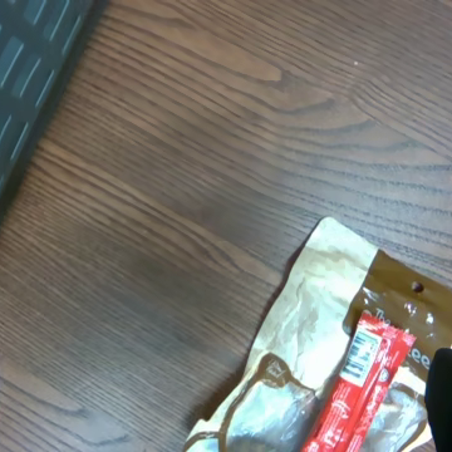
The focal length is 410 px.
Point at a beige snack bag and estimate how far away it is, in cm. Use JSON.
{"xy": [348, 281], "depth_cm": 27.4}
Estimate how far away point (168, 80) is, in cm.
29.1
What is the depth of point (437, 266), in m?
0.278
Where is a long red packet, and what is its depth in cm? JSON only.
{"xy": [382, 343], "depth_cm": 26.0}
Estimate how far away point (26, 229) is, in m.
0.303
